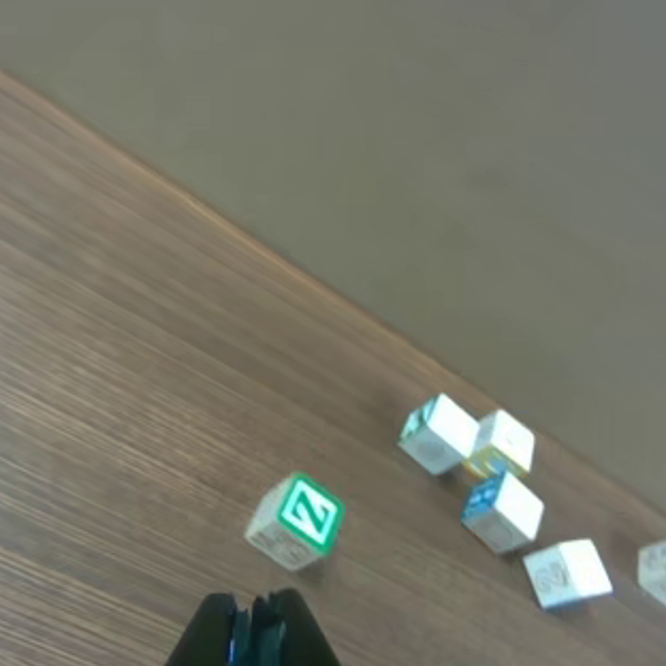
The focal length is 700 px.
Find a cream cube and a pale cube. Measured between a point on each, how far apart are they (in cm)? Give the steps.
Cream cube: at (566, 573), depth ≈ 38.7 cm
Pale cube: at (295, 521), depth ≈ 31.4 cm
Gap in the image plane ≈ 16.2 cm
Depth gap = 38.7 - 31.4 = 7.3 cm
Distance = √(gap in the image plane² + depth gap²) = √(16.2² + 7.3²) = 17.8 cm
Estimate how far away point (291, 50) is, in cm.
35.0
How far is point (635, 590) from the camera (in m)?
0.447
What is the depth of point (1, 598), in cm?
26.7
